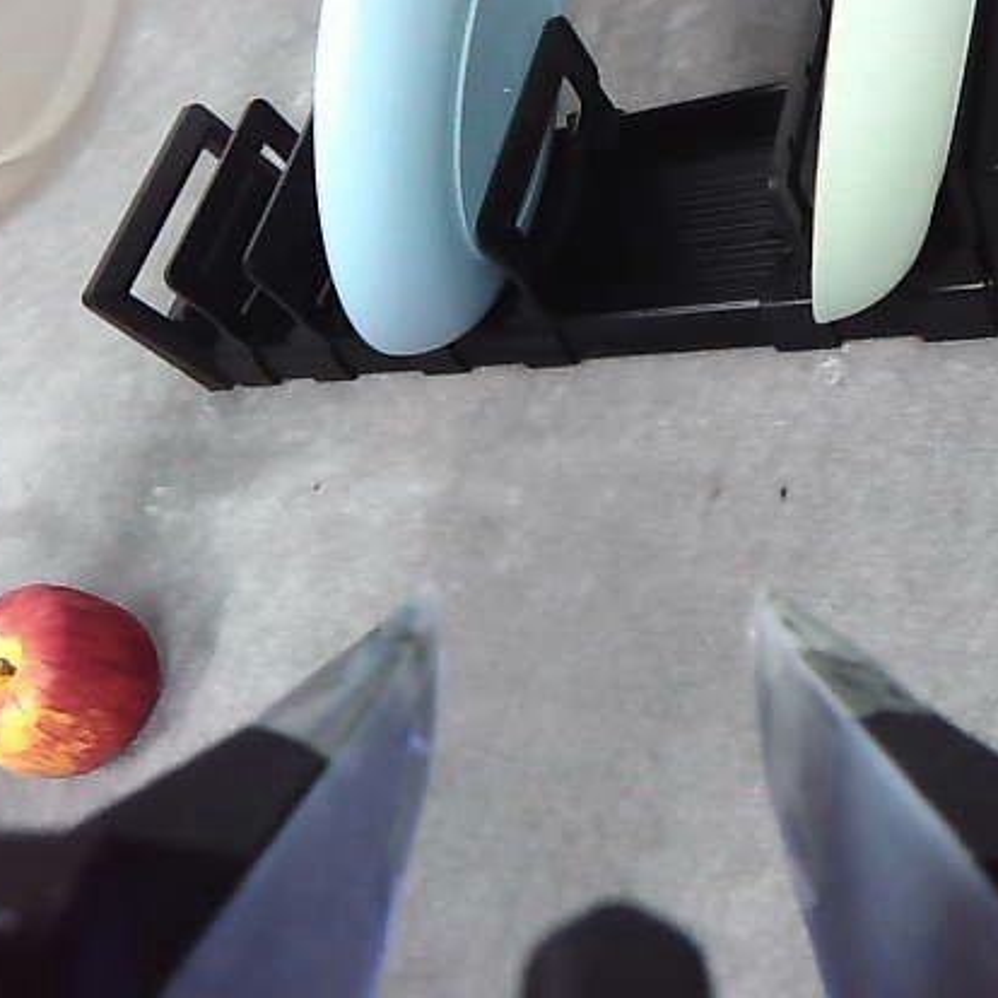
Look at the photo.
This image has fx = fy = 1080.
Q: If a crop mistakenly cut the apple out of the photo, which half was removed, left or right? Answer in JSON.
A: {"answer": "left"}
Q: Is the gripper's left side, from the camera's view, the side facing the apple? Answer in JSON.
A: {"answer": "yes"}
